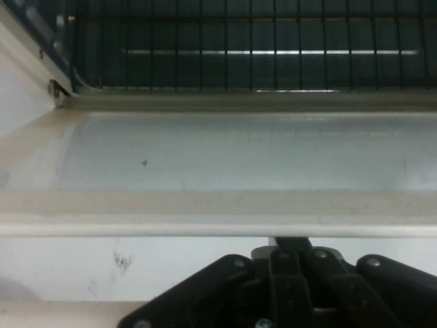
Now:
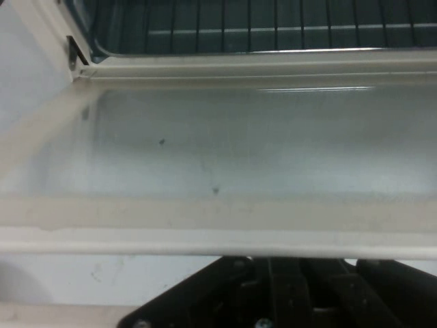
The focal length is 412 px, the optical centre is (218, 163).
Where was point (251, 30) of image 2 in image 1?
[226, 54]
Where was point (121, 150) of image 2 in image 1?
[106, 172]
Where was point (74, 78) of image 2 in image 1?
[57, 105]
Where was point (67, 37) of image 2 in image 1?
[50, 80]
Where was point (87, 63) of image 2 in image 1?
[69, 94]
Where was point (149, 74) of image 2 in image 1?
[130, 102]
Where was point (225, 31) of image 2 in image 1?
[201, 54]
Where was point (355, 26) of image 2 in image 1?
[323, 53]
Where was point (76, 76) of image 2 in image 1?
[58, 104]
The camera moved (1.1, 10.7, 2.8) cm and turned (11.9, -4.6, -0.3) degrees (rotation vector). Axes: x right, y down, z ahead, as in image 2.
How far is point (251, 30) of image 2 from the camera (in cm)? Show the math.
Match in image 1: (226, 54)
Lens distortion: small
Corrected for the turn = (226, 54) rotated by (-11.9, 4.6, 0.3) degrees = (259, 142)
Disparity in y = 142 - 30 = 112 px
Pixels from centre = 142 - 163 = -21 px
Depth = (focal length · move down - pixels from centre · move ahead) / disparity = (412 · 10.7 - (-21) · 2.8) / 112 = (4408.4 - (-58.8)) / 112 = 4467.2 / 112 = 39.9 cm
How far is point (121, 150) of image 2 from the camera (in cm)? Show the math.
Match in image 1: (106, 172)
Lens distortion: small
Corrected for the turn = (106, 172) rotated by (-11.9, 4.6, 0.3) degrees = (138, 258)
Disparity in y = 258 - 150 = 108 px
Pixels from centre = 258 - 163 = 95 px
Depth = (focal length · move down - pixels from centre · move ahead) / disparity = (412 · 10.7 - 95 · 2.8) / 108 = (4408.4 - 266) / 108 = 4142.4 / 108 = 38.4 cm
